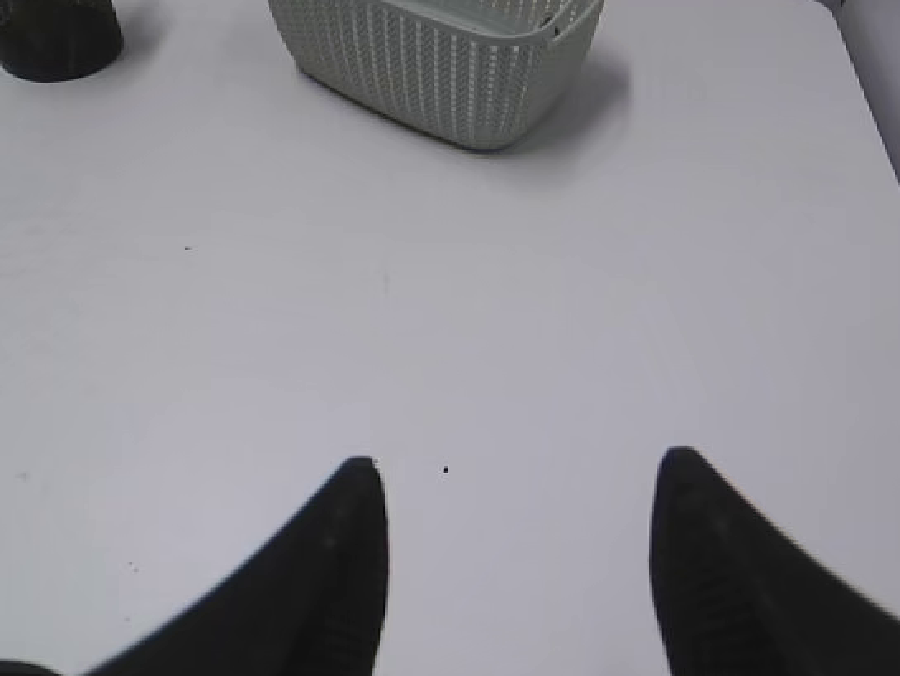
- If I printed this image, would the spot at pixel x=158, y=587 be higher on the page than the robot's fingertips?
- No.
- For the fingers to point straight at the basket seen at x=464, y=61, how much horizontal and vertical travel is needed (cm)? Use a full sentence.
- In its own frame, the gripper should go toward the basket seen at x=464, y=61 by 2.6 centimetres left and 3.0 centimetres up.
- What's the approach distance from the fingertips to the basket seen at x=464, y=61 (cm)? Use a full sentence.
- The axial distance from the jaws to the basket seen at x=464, y=61 is 38.3 centimetres.
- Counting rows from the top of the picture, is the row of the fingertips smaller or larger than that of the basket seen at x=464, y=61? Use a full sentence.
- The row number is larger for the fingertips.
